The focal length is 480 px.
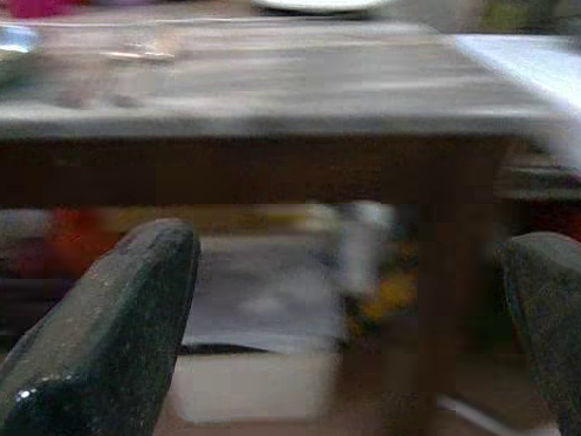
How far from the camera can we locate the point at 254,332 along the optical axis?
2.646ft

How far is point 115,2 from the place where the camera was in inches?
30.99

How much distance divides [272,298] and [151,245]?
78.2 cm

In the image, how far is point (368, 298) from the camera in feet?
3.099

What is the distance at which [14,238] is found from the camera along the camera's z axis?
103.2cm

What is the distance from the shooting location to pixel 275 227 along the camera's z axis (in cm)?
100.9

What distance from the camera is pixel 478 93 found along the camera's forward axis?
39.6cm

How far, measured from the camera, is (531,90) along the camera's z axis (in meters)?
0.440

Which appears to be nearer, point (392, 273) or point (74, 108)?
point (74, 108)

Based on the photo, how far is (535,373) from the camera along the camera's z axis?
0.289 ft

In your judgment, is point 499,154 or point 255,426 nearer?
point 499,154

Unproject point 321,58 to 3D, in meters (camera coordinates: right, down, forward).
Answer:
(0.031, -0.163, 0.484)

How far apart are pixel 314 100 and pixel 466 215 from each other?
0.577 ft

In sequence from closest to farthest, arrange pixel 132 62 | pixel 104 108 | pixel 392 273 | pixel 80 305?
pixel 80 305 → pixel 104 108 → pixel 132 62 → pixel 392 273

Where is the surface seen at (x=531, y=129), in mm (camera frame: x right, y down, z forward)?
(188, -69, 366)

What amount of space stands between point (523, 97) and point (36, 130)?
0.376 m

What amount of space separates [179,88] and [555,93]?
325 mm

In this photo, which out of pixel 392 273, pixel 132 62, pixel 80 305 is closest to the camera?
pixel 80 305

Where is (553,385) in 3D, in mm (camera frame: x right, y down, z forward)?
(46, 29, 82)

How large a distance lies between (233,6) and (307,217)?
1.463 feet

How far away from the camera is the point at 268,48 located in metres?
0.518

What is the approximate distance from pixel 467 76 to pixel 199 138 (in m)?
0.258
